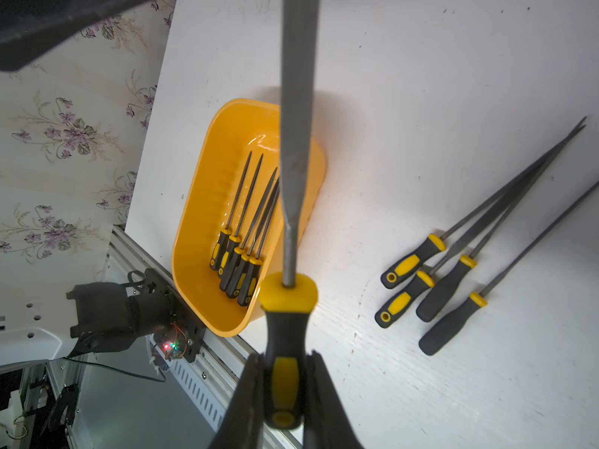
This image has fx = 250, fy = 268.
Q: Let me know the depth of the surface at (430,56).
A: 0.252 m.
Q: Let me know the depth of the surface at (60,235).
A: 0.513 m.
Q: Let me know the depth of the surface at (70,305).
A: 0.302 m.
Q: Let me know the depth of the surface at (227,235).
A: 0.363 m.
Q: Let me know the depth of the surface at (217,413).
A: 0.355 m.
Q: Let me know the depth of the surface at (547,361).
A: 0.196 m.
